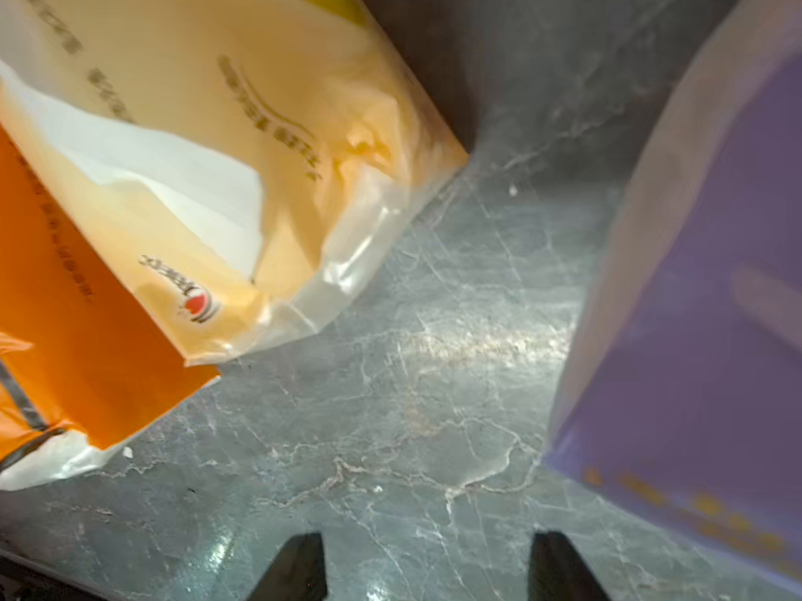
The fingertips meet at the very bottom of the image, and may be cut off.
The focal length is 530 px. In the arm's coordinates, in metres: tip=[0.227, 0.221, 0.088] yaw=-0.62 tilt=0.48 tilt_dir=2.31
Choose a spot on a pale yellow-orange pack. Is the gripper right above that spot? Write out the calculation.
Pale yellow-orange pack: pixel (183, 65)
Spot straight below the gripper: (541, 356)
Gap right in the picture ~ -0.070 m
Gap up in the picture ~ 0.078 m
Picture right, in the arm's axes = (cos(yaw), sin(yaw)) = (cos(-0.62), sin(-0.62)) = (0.814, -0.581)
Picture up, in the arm's axes = (-sin(yaw), cos(yaw)) = (0.581, 0.814)
Move = gap right * picture right + gap up * picture up = -0.070 * (0.814, -0.581) + 0.078 * (0.581, 0.814) = (-0.012, 0.104) m
New position = tip + move = (0.227, 0.221) + (-0.012, 0.104) = (0.215, 0.325) m
Distance to move = sqrt((-0.012)**2 + 0.104**2) = 0.105 m
Lined up (within 0.02 m)? 0.105 >= 0.02, so no
